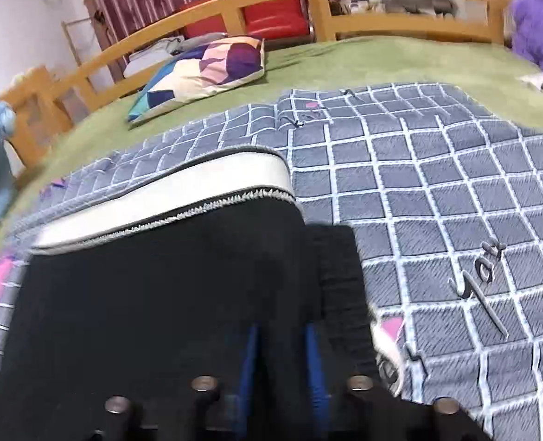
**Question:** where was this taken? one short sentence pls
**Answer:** It's a bed with a wooden frame, in what looks like a bedroom.

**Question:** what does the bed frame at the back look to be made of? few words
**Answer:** Light-coloured wood

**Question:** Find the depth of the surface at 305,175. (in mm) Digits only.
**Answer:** 276

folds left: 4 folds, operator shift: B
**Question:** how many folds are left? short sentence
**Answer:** There are 4 folds left.

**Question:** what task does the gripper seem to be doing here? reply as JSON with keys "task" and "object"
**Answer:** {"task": "handling a soft item on a bed", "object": "black item with a white band"}

